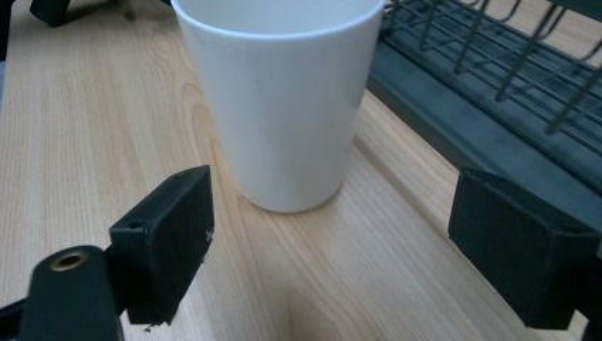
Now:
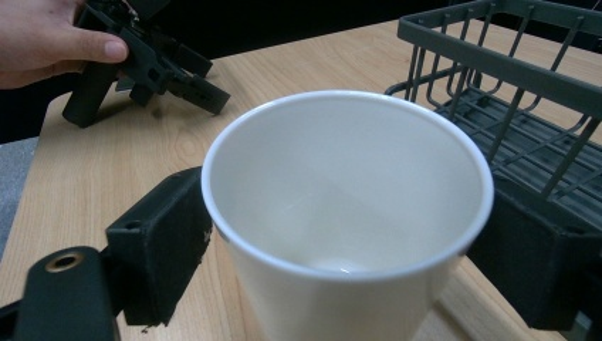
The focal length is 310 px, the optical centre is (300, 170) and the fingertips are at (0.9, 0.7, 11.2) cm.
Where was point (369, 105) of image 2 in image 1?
out of view
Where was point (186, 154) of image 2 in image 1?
[162, 51]
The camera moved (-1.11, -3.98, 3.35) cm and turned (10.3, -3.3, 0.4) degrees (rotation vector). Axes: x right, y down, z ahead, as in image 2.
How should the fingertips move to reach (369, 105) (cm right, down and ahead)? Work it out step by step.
Same point in image 1: out of view, so can't triangulate
Estimated depth ≈ 9.8 cm
Right of the camera = (x - centre x) * depth / focal length = (369 - 300) * 9.8 / 310 = 2.2 cm
Down from the camera = (y - centre y) * depth / focal length = (105 - 170) * 9.8 / 310 = -2.1 cm
Offset = (right, down, depth) - fingertips = (2.2, -2.1, 9.8) - (0.9, 0.7, 11.2) = (1.3, -2.8, -1.4) cm
Between the fingers? no
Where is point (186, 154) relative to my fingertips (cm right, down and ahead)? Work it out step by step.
Same point in image 1: (162, 51)
Lens distortion: small
Without the rotation = (162, 51) rotated by (-10.3, 3.3, -0.4) degrees = (188, 114)
Parallax in y = 114 - 154 = -40 px
Pixels from centre = 114 - 170 = -56 px
Depth = (focal length * move down - pixels from centre * move ahead) / parallax = (310 * (-3.98) - (-56) * 3.35) / (-40) = (-1233.8 - (-187.6)) / (-40) = -1046.2 / (-40) = 26.2 cm
Right of the camera = (x - centre x) * depth / focal length = (186 - 300) * 26.2 / 310 = -9.6 cm
Down from the camera = (y - centre y) * depth / focal length = (154 - 170) * 26.2 / 310 = -1.4 cm
Offset = (right, down, depth) - fingertips = (-9.6, -1.4, 26.2) - (0.9, 0.7, 11.2) = (-10.5, -2.1, 15.0) cm
Between the fingers? no
